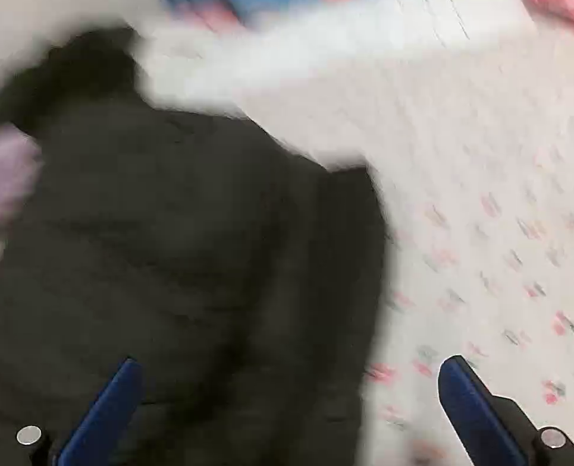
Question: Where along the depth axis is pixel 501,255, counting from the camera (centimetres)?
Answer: 19.7 cm

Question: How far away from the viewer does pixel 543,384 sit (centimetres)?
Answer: 13.3 cm

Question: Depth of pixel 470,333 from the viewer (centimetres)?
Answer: 17.1 cm

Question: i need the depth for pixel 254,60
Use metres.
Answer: 0.671 m

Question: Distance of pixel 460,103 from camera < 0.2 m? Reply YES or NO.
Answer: NO

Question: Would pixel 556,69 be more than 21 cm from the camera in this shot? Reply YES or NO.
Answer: YES

